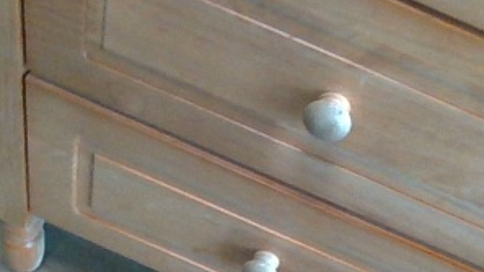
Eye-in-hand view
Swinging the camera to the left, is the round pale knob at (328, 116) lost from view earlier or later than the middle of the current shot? earlier
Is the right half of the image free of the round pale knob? no
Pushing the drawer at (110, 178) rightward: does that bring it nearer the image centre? yes
